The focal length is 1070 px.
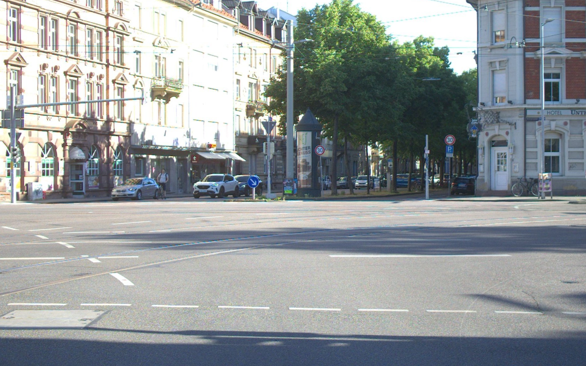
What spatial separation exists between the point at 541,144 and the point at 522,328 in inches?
1928

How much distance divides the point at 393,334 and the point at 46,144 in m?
56.8

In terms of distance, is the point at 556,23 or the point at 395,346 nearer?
the point at 395,346

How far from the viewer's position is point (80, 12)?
6799 centimetres

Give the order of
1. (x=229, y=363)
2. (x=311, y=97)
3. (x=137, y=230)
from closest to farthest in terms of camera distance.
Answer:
1. (x=229, y=363)
2. (x=137, y=230)
3. (x=311, y=97)

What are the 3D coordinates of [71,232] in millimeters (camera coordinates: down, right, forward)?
(1051, -4675, 22625)

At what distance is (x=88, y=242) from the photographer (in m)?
19.4

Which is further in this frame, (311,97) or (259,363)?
(311,97)

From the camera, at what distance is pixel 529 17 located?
2262 inches

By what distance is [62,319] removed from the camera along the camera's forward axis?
385 inches

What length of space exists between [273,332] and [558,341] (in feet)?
8.14

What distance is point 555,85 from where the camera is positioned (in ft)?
208

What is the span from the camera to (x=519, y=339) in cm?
929

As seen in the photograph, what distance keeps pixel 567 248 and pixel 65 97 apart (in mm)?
52257

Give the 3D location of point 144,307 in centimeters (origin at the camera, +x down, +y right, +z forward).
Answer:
(123, -149, 1069)

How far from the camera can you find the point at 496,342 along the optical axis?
919 centimetres

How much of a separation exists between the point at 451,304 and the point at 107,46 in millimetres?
63145

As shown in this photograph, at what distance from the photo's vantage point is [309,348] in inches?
340

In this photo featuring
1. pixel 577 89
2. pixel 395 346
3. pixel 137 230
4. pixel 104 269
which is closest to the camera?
pixel 395 346

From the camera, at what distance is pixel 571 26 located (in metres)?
57.6

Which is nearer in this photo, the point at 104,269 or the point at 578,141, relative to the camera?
the point at 104,269

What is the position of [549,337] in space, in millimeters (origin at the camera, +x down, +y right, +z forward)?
(1358, 2268, 9460)

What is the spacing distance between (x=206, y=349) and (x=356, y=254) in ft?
29.7
